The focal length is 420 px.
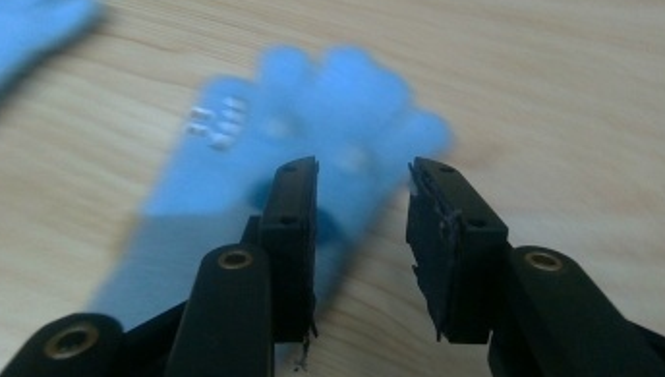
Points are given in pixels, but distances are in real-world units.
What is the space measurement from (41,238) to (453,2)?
0.186 metres

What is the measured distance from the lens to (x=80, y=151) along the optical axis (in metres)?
0.154

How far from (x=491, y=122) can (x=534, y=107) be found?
19 millimetres

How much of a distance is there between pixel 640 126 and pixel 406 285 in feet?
0.359

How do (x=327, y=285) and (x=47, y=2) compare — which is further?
(x=47, y=2)

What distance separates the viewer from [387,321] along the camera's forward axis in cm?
12.9

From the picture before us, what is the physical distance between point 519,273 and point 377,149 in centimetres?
7.6

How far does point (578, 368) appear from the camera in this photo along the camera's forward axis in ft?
0.164

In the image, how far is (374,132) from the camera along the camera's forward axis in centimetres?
14.2

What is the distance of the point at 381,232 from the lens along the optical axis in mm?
141

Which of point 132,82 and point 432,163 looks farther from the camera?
point 132,82

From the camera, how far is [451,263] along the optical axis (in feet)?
0.249

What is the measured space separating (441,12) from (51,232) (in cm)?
17.5

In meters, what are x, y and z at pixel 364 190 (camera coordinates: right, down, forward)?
(0.010, 0.001, 0.138)

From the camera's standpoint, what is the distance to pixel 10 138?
0.511ft

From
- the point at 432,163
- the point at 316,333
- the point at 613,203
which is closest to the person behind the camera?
the point at 432,163

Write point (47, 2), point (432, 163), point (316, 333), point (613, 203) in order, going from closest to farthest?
1. point (432, 163)
2. point (316, 333)
3. point (613, 203)
4. point (47, 2)

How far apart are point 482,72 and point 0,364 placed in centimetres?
19.3

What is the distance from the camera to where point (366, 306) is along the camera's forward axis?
13.1 cm

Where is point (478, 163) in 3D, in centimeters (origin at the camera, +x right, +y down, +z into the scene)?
(5.2, -0.9, 15.2)

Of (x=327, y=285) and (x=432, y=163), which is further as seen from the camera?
(x=327, y=285)

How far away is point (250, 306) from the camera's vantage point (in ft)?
0.198

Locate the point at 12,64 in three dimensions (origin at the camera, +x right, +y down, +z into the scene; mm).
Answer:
(-124, -48, 157)
